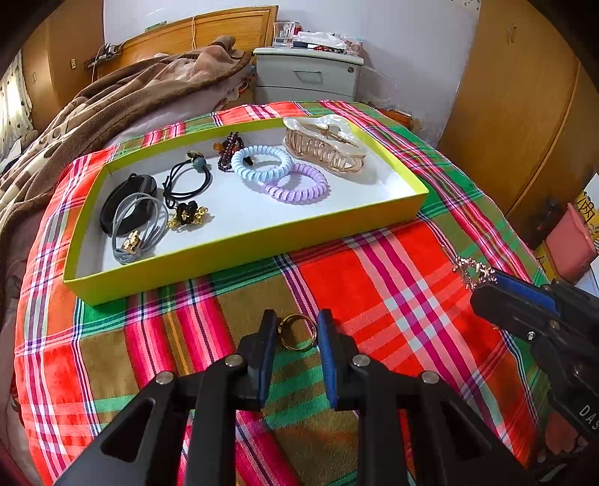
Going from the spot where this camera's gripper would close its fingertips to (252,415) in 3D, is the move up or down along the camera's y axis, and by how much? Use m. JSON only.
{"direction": "down", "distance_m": 0.045}

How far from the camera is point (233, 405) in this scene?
6.2 cm

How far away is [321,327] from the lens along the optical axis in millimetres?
104

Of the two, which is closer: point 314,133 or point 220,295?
point 220,295

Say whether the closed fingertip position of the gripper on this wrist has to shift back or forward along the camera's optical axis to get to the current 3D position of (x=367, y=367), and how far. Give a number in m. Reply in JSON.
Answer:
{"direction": "back", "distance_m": 0.058}

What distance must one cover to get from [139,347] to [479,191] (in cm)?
39.7

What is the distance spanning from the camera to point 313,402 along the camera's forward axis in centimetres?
10.0

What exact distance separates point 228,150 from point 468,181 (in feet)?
1.01

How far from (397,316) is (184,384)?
0.12 metres

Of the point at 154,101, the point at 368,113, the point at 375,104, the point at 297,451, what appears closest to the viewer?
the point at 297,451

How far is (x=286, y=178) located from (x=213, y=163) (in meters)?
0.08

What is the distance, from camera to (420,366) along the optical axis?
0.372 ft

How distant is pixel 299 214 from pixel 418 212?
0.11 meters

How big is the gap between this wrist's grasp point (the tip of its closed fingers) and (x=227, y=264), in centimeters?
5.1

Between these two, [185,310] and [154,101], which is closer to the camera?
[185,310]

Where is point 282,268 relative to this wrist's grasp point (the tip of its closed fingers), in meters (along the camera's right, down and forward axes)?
(-0.008, -0.027, 0.012)

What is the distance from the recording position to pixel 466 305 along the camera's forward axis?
0.14 meters

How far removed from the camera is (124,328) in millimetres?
108

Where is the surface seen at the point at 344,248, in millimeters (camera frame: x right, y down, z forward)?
(33, -6, 157)

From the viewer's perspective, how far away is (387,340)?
0.12 meters

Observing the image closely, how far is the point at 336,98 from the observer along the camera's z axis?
705mm

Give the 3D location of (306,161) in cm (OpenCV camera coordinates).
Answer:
(1.0, -9.5, 21.5)

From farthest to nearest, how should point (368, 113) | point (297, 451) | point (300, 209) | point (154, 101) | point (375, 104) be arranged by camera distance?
point (375, 104) → point (154, 101) → point (368, 113) → point (300, 209) → point (297, 451)

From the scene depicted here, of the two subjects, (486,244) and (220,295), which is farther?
(486,244)

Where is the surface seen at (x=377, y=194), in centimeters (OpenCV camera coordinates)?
(7.4, -5.7, 19.7)

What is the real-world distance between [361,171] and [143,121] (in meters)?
0.48

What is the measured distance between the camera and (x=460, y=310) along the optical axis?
0.14m
